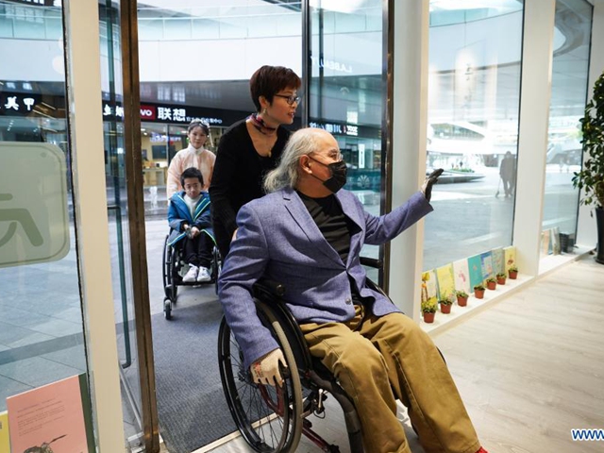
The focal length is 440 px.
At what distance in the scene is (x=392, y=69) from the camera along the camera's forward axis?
2435 millimetres

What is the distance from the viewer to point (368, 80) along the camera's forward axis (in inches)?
116

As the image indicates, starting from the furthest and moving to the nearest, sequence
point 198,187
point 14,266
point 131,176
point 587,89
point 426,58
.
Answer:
1. point 587,89
2. point 198,187
3. point 426,58
4. point 131,176
5. point 14,266

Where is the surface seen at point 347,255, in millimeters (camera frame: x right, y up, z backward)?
(181, -114, -1743)

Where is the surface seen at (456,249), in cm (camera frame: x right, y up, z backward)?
(130, -19, -371)

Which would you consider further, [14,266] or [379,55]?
[379,55]

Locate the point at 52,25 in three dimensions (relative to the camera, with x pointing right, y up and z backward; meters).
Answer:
(-0.73, 0.59, -1.29)

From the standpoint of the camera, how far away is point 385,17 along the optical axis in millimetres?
2400

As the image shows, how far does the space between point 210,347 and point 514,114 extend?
3.56 meters

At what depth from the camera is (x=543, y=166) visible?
13.7 feet

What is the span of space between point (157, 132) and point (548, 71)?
5687mm

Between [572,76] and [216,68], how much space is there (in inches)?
185

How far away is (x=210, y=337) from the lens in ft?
9.48

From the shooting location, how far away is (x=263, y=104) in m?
1.84

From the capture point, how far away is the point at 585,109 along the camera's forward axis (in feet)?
16.3

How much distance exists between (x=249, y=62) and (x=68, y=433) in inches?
215

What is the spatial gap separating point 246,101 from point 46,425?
7.25 metres

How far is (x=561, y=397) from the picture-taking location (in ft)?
7.14

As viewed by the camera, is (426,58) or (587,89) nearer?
(426,58)

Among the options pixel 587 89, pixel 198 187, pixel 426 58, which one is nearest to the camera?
pixel 426 58

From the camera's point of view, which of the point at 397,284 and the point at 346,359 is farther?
the point at 397,284

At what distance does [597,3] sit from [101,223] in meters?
6.24

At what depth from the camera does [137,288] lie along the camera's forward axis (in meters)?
1.62
